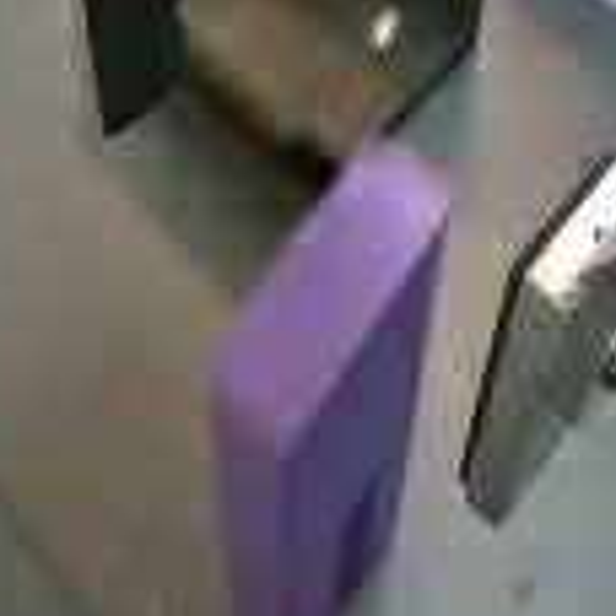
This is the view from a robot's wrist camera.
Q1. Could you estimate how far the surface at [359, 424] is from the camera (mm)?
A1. ~168 mm.

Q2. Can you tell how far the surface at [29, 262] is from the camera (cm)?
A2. ~28.8 cm.

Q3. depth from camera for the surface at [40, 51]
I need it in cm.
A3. ~34.0 cm.

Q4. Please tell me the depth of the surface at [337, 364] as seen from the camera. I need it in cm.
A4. ~14.7 cm.

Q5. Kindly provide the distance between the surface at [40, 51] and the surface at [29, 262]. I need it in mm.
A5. ~84 mm.

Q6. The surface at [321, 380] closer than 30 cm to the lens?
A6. Yes.

